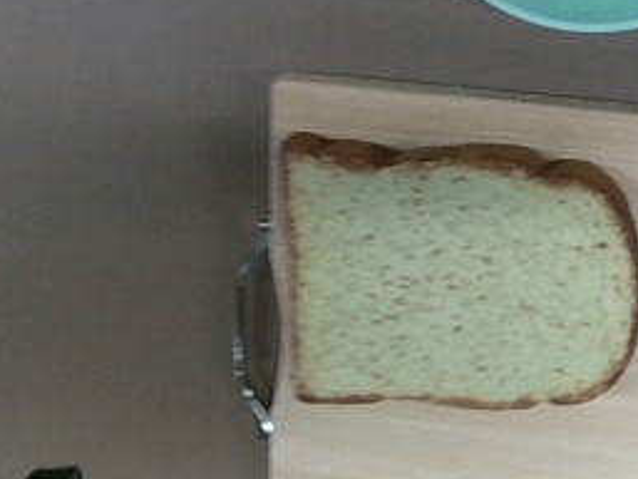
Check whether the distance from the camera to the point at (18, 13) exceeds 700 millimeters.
no
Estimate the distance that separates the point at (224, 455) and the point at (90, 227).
about 126 millimeters
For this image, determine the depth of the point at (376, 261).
about 391 millimeters
